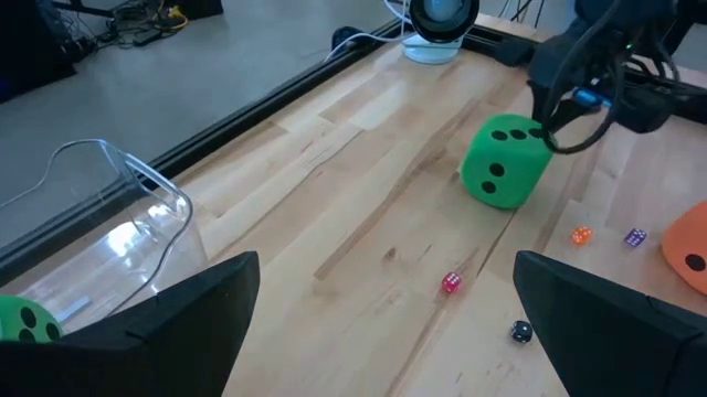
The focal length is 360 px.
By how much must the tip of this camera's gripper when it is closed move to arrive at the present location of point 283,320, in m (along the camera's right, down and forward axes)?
(-0.076, 0.088, 0.213)

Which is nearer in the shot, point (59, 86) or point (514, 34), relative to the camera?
point (514, 34)

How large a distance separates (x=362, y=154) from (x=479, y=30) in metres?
0.426

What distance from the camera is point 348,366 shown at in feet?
0.971

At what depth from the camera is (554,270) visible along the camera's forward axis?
9.0 cm

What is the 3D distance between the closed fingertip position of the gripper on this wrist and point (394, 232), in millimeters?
283

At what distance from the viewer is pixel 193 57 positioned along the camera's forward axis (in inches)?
97.68

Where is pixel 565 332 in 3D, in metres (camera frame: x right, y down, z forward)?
(0.050, 0.032, 0.085)

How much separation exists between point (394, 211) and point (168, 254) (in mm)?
245

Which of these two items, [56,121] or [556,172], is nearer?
[556,172]

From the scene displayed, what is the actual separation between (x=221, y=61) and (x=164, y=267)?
2463mm

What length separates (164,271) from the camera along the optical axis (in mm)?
350

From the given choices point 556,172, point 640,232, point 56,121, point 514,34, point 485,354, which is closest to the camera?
point 485,354

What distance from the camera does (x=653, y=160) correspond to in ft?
1.559

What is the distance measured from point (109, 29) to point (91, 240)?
306.2 cm

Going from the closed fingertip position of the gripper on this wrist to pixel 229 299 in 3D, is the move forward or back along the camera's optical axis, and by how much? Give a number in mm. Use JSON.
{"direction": "back", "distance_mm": 24}

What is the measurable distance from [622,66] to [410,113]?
26.4 cm

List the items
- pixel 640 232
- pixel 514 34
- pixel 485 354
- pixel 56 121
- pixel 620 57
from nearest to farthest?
pixel 485 354 → pixel 620 57 → pixel 640 232 → pixel 514 34 → pixel 56 121

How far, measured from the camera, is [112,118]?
201.4 cm

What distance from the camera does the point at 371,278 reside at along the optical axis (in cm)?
35.2

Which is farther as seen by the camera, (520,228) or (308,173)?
(308,173)

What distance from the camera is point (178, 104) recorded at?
6.924 ft

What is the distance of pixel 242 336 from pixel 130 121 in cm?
231.5

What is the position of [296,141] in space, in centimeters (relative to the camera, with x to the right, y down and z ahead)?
(-8.2, -8.2, 49.0)

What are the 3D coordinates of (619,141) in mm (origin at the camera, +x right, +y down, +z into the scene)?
(372, -85, 501)

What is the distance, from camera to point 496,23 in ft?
2.383

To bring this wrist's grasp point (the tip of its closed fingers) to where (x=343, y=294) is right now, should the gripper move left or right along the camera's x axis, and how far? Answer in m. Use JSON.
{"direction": "left", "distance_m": 0.023}
